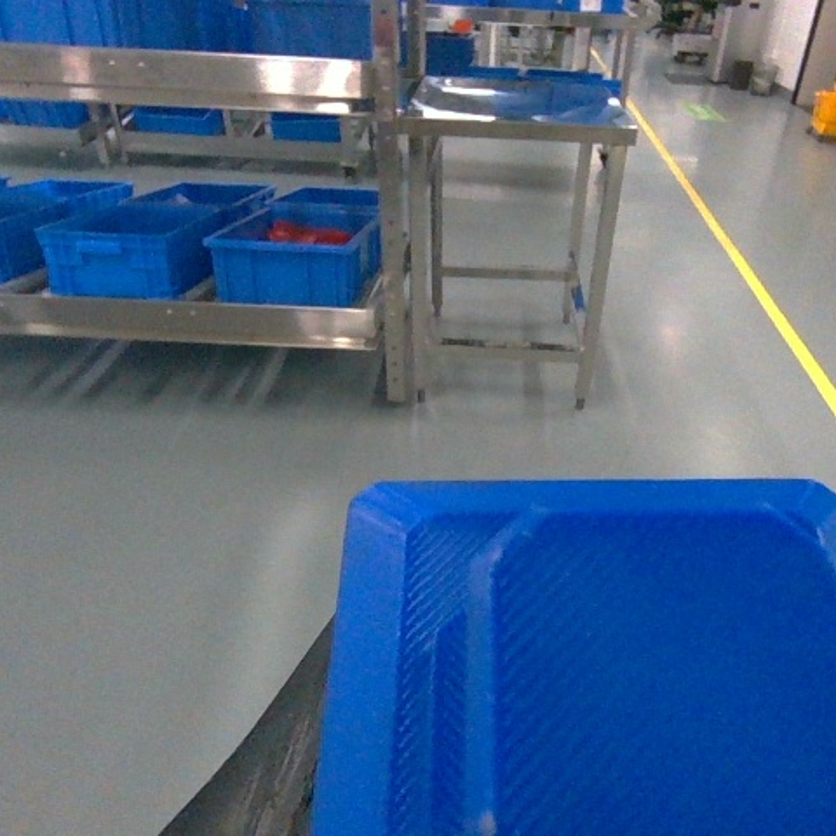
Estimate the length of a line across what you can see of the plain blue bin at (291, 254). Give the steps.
Actual span ≈ 36.8 cm
Edges: (212, 251), (369, 258)
Apparent span = √((369 - 212)² + (258 - 251)²) = 157 px
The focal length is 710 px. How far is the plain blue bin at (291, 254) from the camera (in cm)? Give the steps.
Distance = focal length · actual span / apparent span = 710 · 36.8 / 157 = 166.4 cm
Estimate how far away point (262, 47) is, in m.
1.806
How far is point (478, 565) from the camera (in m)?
0.068
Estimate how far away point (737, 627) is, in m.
0.064
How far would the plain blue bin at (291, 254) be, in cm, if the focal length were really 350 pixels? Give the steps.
Distance = focal length · actual span / apparent span = 350 · 36.8 / 157 = 82.0 cm
